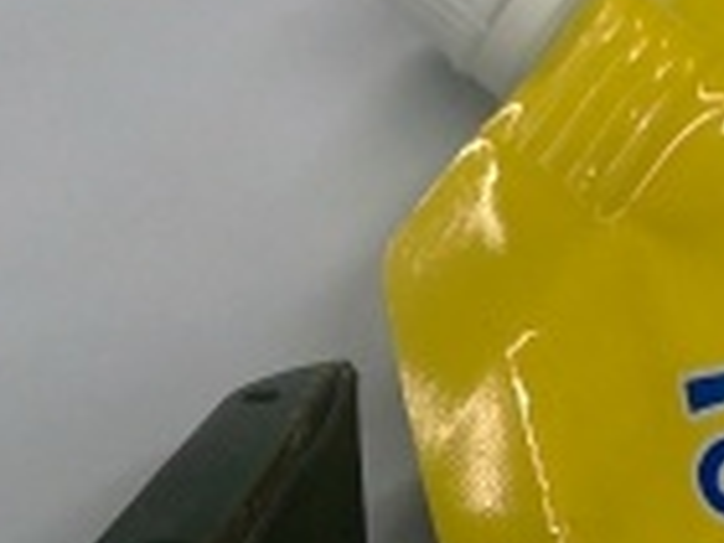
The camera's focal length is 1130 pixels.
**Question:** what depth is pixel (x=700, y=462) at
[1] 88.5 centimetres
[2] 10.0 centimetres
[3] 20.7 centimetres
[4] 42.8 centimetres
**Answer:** 2

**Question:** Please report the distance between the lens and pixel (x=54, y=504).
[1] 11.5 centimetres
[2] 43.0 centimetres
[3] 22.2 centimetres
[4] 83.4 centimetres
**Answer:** 1

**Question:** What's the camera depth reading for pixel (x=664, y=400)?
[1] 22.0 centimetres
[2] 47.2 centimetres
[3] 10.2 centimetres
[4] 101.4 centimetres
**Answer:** 3

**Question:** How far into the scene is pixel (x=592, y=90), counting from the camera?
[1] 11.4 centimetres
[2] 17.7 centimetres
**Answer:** 1

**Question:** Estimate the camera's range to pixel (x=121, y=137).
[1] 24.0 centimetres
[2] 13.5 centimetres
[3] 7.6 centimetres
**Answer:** 2

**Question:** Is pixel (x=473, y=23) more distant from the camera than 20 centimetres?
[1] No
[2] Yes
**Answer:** 1

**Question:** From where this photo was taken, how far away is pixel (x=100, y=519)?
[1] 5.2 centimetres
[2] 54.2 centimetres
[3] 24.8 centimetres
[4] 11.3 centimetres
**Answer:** 4

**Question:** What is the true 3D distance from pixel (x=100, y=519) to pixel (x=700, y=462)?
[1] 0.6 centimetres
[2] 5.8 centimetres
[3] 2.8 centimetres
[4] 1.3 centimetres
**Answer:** 2

